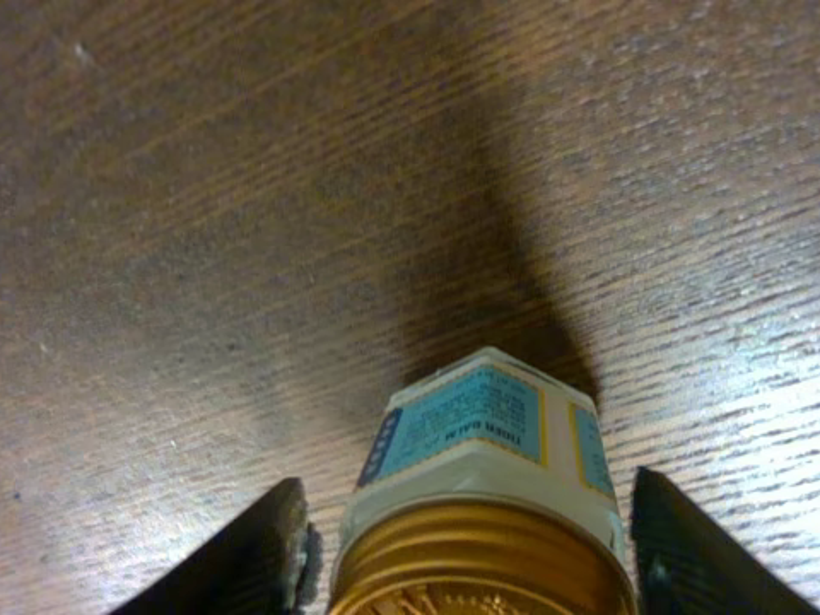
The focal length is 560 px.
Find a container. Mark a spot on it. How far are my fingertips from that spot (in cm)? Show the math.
Where the fingertips would meet: pixel (446, 509), depth ≈ 9.5 cm
Container: pixel (484, 528), depth ≈ 6.9 cm
Ahead = object depth - fingertip depth = 6.9 - 9.5 = -2.6 cm
Right of the fingertips ≈ 0.5 cm
Down from the fingertips ≈ -0.7 cm
Total distance = sqrt(ahead^2 + right^2 + down^2) = sqrt((-2.6)^2 + 0.5^2 + (-0.7)^2) = 2.7 cm
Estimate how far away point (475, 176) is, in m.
0.093
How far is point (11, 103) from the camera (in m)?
0.098
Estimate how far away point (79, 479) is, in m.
0.130
